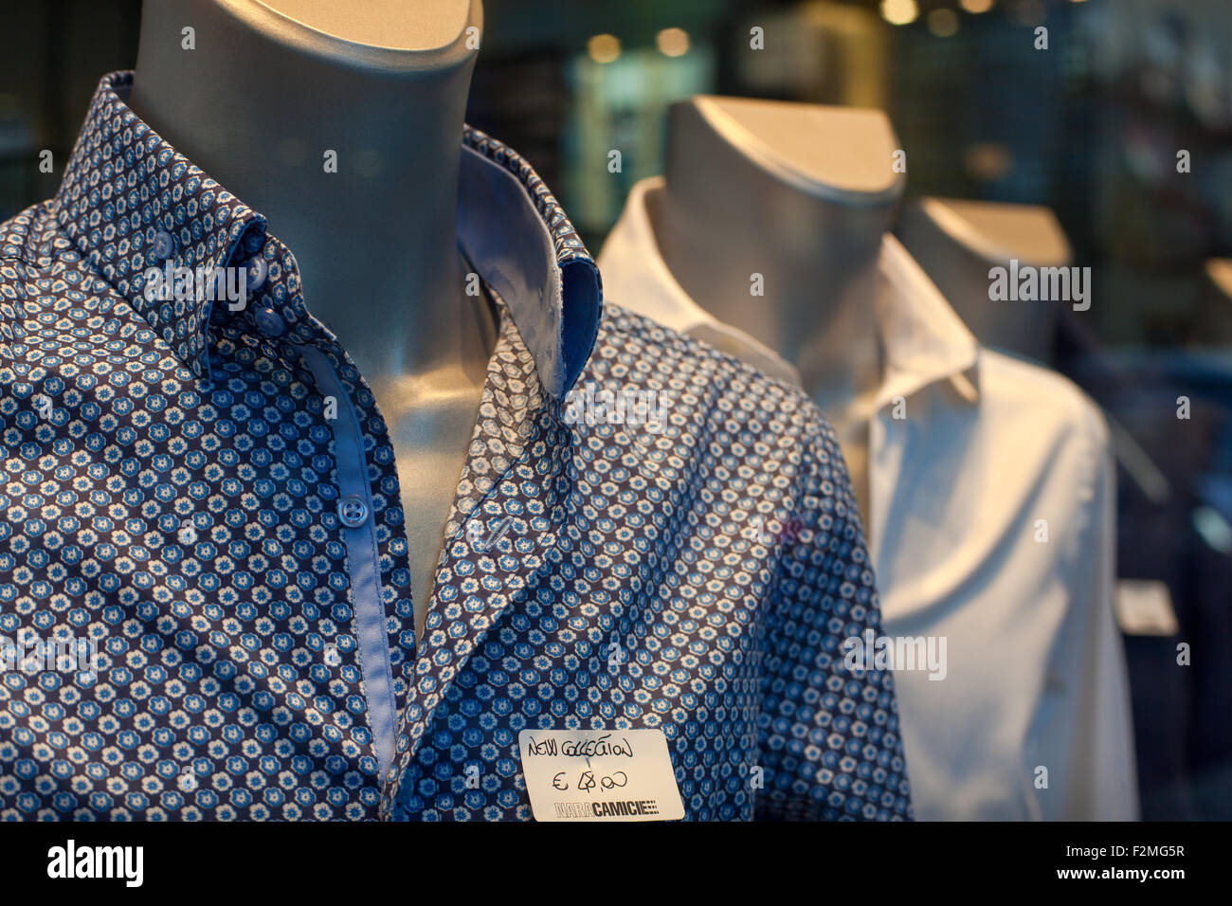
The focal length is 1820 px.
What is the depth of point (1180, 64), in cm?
90.6
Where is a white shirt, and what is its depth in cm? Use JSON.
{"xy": [969, 549], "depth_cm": 81.2}
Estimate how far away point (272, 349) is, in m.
0.593
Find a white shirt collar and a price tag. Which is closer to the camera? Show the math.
White shirt collar: pixel (898, 310), depth ≈ 84.1 cm
Price tag: pixel (600, 775), depth ≈ 59.9 cm
Comparison: 59.9 < 84.1
Closer: price tag
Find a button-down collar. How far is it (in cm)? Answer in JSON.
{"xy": [230, 234], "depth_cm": 57.6}
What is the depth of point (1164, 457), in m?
0.959
